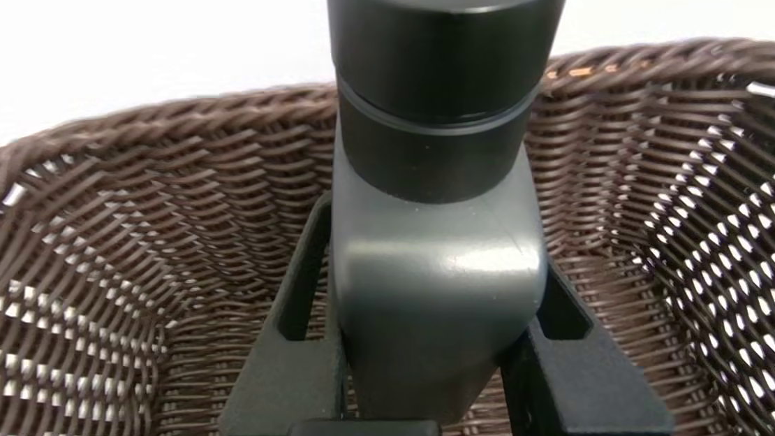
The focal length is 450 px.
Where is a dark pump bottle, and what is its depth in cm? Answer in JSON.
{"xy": [442, 27], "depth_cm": 5.0}
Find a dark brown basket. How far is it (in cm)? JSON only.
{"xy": [116, 228], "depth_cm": 18.2}
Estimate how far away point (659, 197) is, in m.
0.197
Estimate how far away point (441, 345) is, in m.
0.086
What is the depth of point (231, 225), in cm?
19.6
